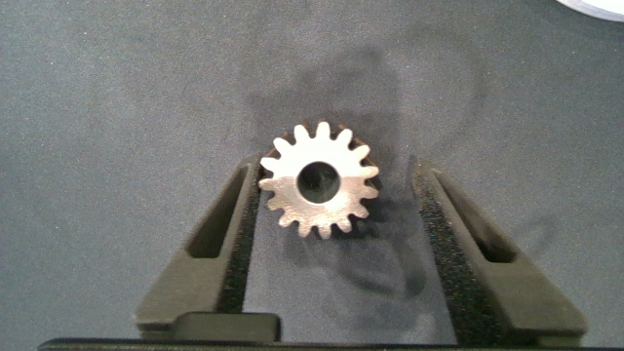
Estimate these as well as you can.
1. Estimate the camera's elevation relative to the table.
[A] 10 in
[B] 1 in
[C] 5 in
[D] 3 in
C
